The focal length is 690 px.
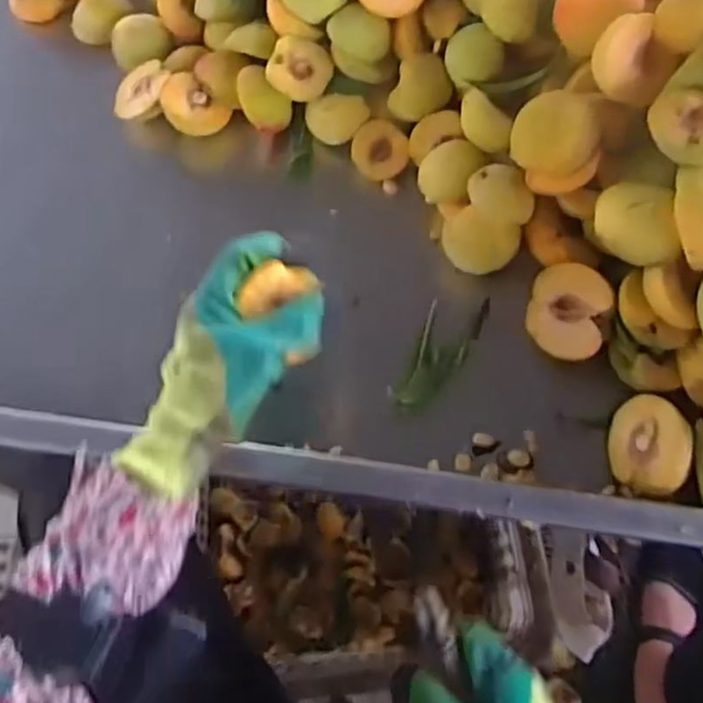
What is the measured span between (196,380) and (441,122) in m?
0.330

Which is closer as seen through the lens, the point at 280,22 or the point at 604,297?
the point at 604,297

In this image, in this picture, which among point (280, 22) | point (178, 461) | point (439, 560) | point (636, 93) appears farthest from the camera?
point (439, 560)

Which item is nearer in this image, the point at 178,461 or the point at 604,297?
the point at 178,461

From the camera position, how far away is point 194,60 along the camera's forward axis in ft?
2.073

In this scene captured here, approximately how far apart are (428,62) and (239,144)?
0.208 m

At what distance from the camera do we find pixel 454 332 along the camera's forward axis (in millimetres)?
564

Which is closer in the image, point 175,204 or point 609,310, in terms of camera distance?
point 609,310

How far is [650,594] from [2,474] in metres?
0.709

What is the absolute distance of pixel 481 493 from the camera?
1.581 feet

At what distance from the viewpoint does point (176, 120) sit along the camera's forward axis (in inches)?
23.90

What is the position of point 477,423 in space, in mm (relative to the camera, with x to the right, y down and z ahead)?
(117, 60, 666)

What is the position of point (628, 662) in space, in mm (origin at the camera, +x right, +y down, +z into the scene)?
(285, 306, 789)

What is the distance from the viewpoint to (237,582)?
0.864 metres

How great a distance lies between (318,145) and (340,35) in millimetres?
108

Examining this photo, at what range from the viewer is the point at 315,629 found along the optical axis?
2.745ft

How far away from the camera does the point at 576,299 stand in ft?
1.717

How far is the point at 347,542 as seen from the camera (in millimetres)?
859

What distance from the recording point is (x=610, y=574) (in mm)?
723

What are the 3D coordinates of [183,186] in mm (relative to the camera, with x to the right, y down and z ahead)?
(-169, -169, 677)

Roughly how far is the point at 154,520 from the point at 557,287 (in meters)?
0.330

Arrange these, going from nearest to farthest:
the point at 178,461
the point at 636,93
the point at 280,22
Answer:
the point at 178,461 → the point at 636,93 → the point at 280,22

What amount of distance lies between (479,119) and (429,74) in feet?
0.247
